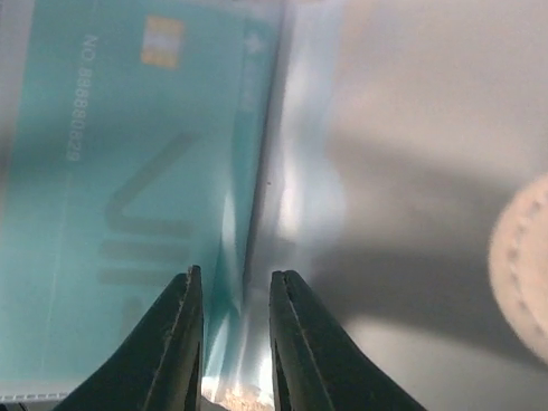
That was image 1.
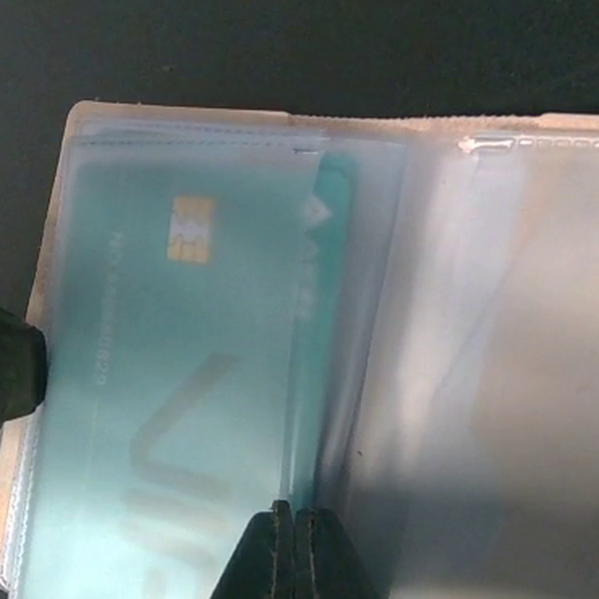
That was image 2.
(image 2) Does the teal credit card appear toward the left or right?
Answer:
Left.
